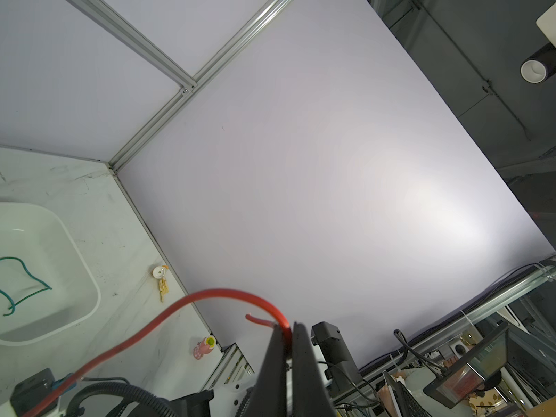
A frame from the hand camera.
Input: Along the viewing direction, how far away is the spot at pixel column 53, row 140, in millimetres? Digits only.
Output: 672
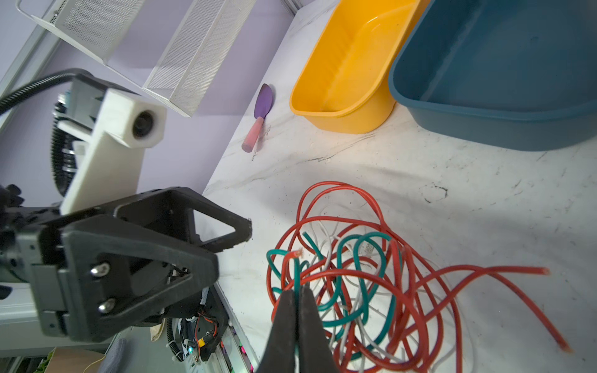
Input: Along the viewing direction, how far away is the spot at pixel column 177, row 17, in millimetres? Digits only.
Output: 515
